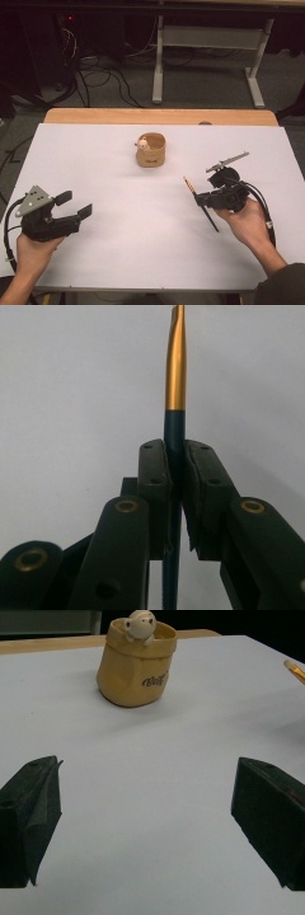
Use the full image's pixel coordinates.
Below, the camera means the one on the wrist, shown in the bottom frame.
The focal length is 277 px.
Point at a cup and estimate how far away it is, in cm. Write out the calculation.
Location: (136, 670)
Edges: (105, 650), (169, 667)
Size in the image = √((169 - 105)² + (667 - 650)²) = 66 px
Physical size ≈ 7.3 cm
Depth = focal length · physical size / size in the image = 277 · 7.3 / 66 = 30.6 cm
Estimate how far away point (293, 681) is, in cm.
46.6
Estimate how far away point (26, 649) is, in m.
0.440
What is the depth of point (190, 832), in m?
0.207
